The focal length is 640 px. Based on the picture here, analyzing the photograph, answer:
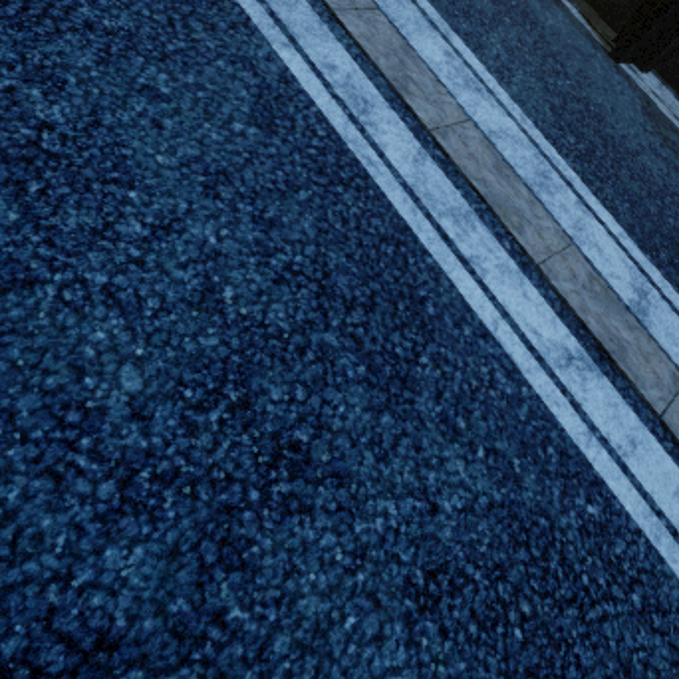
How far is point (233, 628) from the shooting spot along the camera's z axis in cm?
237

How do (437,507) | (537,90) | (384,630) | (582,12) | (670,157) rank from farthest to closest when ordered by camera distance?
1. (582,12)
2. (670,157)
3. (537,90)
4. (437,507)
5. (384,630)

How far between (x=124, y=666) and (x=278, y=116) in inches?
115

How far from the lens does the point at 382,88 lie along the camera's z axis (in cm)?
455

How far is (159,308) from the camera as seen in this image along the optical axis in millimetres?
2806

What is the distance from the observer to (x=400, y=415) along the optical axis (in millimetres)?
3162

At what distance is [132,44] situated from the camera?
3485mm

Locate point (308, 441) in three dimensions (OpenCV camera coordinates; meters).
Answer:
(-0.13, 0.43, 2.85)

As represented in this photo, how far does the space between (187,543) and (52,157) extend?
182 centimetres

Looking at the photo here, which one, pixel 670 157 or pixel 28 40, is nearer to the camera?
pixel 28 40

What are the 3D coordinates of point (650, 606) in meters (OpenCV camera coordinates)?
(1.58, 1.34, 3.36)

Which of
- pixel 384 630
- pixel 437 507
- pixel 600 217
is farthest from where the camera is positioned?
pixel 600 217

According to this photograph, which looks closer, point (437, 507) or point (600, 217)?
point (437, 507)

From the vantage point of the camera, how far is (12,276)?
256 cm

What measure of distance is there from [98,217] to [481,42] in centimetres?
434

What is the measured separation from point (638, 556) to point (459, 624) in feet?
4.21

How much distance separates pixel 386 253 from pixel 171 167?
1281 mm

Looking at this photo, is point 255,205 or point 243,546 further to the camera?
point 255,205

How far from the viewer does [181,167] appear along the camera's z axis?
10.6ft

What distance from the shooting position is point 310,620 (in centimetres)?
251

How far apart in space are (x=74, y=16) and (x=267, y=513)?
2.83 metres

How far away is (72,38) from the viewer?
329 centimetres

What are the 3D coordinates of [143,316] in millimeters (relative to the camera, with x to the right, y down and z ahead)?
(-838, -112, 2752)
